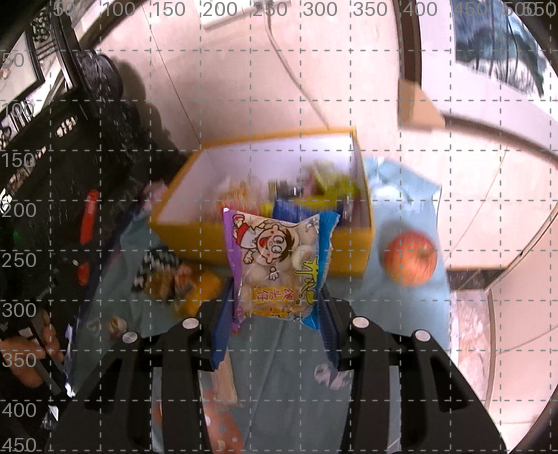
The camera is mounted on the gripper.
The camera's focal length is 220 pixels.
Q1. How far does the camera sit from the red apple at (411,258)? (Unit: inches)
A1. 8.9 inches

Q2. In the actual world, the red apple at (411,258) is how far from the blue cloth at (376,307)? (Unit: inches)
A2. 3.3 inches

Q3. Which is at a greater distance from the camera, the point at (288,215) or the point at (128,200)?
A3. the point at (128,200)

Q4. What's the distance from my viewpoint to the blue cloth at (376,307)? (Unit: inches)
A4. 10.3 inches

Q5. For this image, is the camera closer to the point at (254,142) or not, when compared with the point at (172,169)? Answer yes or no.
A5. yes

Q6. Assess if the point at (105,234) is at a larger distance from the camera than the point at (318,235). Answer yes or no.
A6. yes

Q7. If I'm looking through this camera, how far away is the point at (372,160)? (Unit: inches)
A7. 16.3 inches

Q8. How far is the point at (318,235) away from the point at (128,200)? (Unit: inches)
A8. 22.0 inches

